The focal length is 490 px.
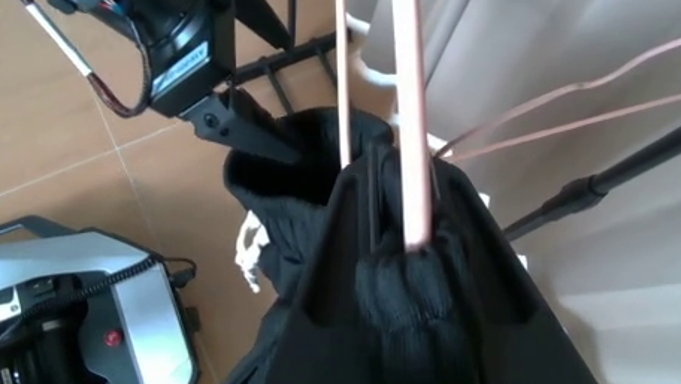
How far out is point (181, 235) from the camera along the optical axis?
1209 millimetres

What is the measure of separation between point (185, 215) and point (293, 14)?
63.1cm

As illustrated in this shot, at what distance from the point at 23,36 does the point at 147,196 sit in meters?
0.559

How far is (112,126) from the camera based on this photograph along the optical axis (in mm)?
1271

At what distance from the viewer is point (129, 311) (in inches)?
38.03

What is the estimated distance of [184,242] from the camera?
120.6 centimetres

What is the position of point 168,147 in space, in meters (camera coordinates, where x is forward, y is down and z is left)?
(1.267, -0.115, 0.444)

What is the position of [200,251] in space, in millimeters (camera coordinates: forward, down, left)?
(1202, 147, 342)

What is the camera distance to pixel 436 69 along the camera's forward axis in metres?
1.181

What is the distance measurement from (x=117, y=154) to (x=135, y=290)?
16.89 inches

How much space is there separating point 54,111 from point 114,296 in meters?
0.579

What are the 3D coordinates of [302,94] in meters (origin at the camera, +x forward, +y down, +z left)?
(1.327, -0.264, 0.103)

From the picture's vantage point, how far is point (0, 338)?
92.0cm

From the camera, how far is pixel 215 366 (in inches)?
44.75

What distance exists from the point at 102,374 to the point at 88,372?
3.2cm

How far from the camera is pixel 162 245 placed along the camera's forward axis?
1.200 meters

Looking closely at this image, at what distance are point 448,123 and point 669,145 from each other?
2.975 ft

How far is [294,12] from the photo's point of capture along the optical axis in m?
1.399
